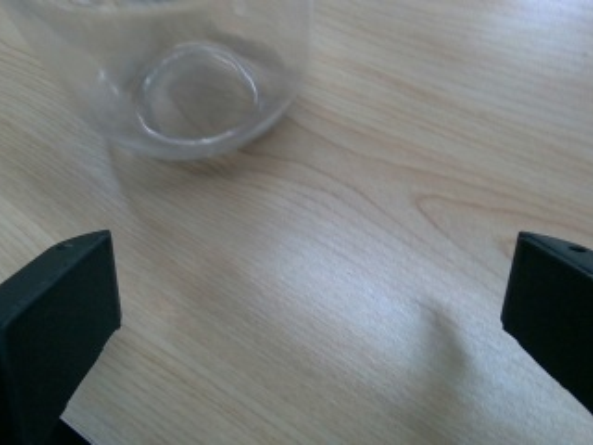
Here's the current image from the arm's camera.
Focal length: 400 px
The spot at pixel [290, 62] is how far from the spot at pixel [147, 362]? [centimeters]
approx 11.7 cm
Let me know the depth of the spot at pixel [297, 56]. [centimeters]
Estimated at 15.7 cm.
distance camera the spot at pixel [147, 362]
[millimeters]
Approximately 108 mm.
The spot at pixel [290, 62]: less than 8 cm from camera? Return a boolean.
False
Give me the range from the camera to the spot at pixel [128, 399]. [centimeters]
10.4 cm, roughly.
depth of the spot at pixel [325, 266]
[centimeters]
12.1 cm from the camera.
